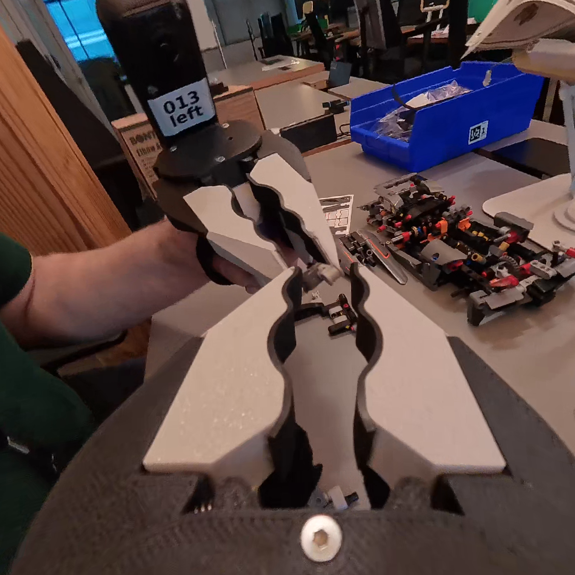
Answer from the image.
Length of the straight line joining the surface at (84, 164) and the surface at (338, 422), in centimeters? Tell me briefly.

The estimated distance from the surface at (338, 422) to the surface at (84, 164) is 76.1 centimeters.

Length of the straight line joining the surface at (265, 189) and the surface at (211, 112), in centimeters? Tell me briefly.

The estimated distance from the surface at (211, 112) to the surface at (265, 189) is 8.6 centimeters.

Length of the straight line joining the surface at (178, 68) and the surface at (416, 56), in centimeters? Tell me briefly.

The estimated distance from the surface at (416, 56) to the surface at (178, 68) is 318.9 centimeters.

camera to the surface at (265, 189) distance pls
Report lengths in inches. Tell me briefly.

The surface at (265, 189) appears at a camera distance of 8.3 inches.

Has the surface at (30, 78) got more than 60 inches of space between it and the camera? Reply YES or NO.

NO

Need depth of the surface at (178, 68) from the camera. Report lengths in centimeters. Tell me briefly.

From the lens, the surface at (178, 68) is about 21.7 centimeters away.

